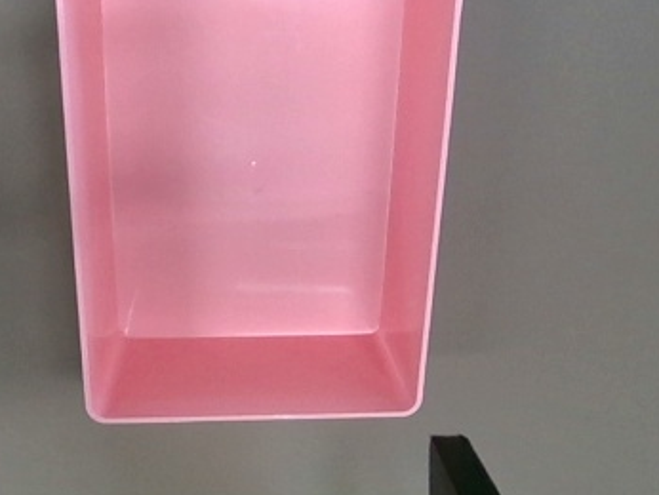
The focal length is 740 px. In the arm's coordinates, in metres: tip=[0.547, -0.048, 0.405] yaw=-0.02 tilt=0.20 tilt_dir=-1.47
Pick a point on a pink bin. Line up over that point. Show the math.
Pink bin: pixel (259, 101)
Spot straight below the gripper: (226, 90)
Gap right in the image ≈ 0.024 m
Gap up in the image ≈ -0.009 m
Image right, in the arm's axes = (cos(yaw), sin(yaw)) = (cos(-0.02), sin(-0.02)) = (1.000, -0.020)
Image up, in the arm's axes = (-sin(yaw), cos(yaw)) = (0.020, 1.000)
Move = gap right × image right + gap up × image up = 0.024 × (1.000, -0.020) + (-0.009) × (0.020, 1.000) = (0.024, -0.009) m
New position = tip + move = (0.547, -0.048) + (0.024, -0.009) = (0.571, -0.057) m
Distance to move = √(0.024² + (-0.009)²) = 0.026 m
Lined up already (within 0.02 m)? 0.026 ≥ 0.02, so no
